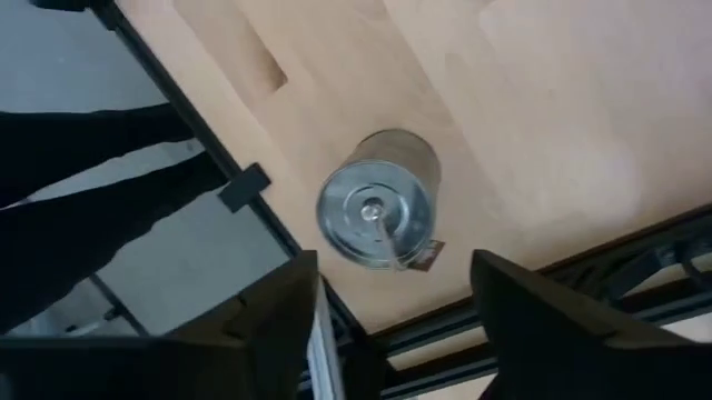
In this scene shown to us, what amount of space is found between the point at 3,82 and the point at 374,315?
1.901 m

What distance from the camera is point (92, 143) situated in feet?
2.396

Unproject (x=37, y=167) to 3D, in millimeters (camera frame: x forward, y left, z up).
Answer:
(592, 535, 59)

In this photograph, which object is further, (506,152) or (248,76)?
(248,76)

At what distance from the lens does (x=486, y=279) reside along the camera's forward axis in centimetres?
9.4

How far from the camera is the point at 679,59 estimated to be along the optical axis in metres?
0.225

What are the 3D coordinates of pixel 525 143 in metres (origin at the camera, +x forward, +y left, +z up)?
(0.268, -0.124, 0.044)

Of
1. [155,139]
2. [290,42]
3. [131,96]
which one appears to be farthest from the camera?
[131,96]

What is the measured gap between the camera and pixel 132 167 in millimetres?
1350

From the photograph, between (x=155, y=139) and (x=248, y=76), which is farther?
(x=155, y=139)

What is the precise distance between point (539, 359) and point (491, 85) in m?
0.227

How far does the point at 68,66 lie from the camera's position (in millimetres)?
1335

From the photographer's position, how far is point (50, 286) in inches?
18.92

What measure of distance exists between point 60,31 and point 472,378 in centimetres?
170.9

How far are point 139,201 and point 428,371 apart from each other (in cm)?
61.8

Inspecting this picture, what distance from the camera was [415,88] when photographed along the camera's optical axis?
0.893 feet

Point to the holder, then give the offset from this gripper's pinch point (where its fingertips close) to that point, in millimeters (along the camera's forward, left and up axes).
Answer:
(376, 217), offset (111, 0, 10)

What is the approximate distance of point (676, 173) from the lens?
0.249 m
